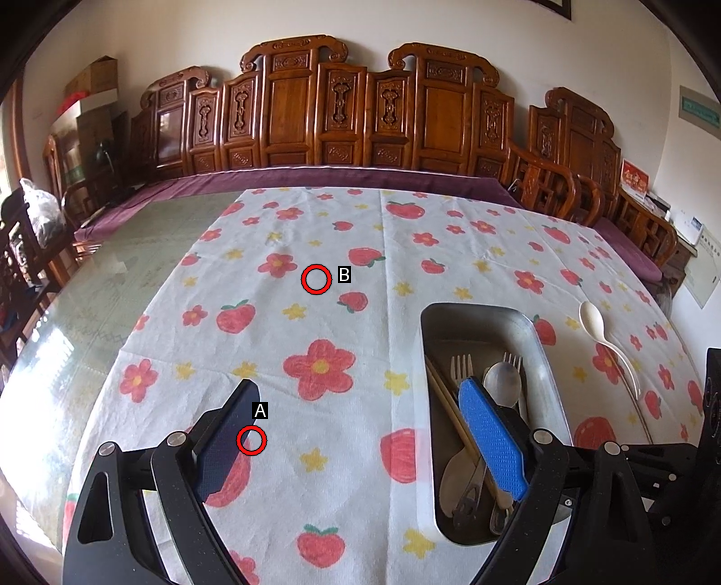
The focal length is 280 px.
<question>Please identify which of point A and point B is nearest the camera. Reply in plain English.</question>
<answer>Comparing how far point A and point B are from the camera, the nearer is point A.</answer>
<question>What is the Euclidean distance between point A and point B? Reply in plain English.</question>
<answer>The estimated distance from point B to point A is 21.8 cm.</answer>
